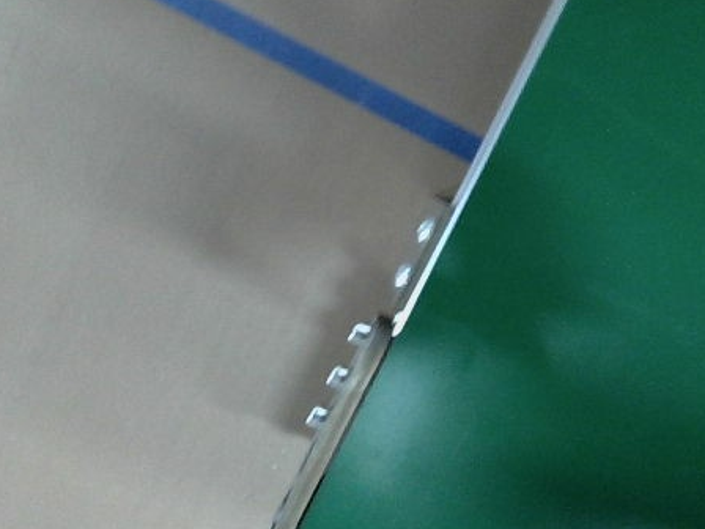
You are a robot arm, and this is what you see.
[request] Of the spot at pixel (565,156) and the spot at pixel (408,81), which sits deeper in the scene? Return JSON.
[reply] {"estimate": "spot at pixel (408,81)"}
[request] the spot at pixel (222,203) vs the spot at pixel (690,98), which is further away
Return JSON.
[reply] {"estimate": "spot at pixel (222,203)"}
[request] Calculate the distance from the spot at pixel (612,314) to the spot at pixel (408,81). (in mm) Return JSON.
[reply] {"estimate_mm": 115}
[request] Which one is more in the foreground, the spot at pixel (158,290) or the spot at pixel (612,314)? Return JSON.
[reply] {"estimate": "spot at pixel (612,314)"}
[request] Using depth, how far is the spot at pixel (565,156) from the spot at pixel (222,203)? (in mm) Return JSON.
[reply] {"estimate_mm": 131}
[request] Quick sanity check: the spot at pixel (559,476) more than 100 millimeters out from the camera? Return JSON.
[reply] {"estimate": true}
